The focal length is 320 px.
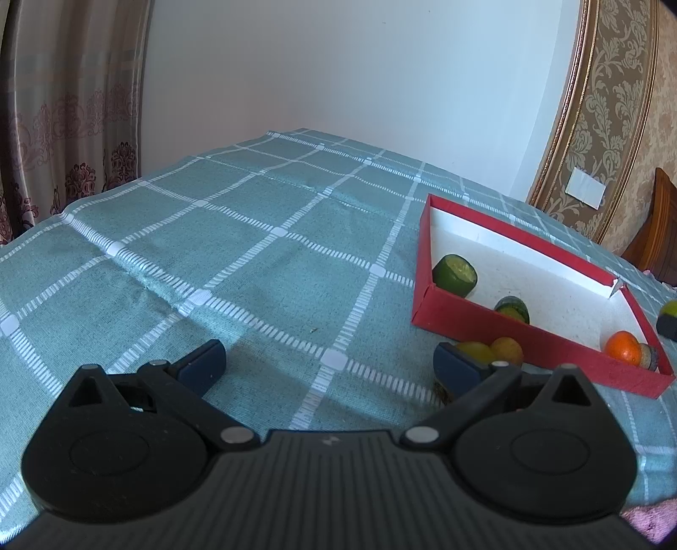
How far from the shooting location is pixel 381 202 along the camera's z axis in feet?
1.25

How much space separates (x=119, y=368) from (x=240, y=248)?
0.13m

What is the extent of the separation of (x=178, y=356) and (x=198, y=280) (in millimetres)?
65

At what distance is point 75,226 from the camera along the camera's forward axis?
213 mm

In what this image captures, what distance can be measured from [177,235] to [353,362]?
0.561ft

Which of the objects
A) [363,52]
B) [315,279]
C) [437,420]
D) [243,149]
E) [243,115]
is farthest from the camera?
[243,115]

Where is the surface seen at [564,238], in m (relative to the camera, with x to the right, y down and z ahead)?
(0.465, -0.060, 0.498)

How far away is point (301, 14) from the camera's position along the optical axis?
64.4 centimetres

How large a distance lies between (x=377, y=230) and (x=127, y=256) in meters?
0.23

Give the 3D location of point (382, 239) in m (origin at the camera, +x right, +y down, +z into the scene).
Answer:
(0.051, -0.028, 0.303)

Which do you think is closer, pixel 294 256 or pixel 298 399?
pixel 298 399

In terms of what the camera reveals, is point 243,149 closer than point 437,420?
No

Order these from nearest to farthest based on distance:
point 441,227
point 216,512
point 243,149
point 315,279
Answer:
1. point 216,512
2. point 315,279
3. point 441,227
4. point 243,149

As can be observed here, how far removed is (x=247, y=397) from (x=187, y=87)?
37.09 inches

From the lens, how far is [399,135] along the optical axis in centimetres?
81.9

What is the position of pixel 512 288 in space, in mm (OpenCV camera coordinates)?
(180, 20, 274)

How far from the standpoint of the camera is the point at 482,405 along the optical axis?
7.1cm

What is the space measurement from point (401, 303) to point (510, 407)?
0.474ft

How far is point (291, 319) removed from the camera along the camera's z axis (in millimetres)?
191

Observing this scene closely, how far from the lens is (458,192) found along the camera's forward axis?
0.51 meters

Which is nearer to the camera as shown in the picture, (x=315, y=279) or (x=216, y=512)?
(x=216, y=512)

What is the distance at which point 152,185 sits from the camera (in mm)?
304

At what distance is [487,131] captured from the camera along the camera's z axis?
78.1cm
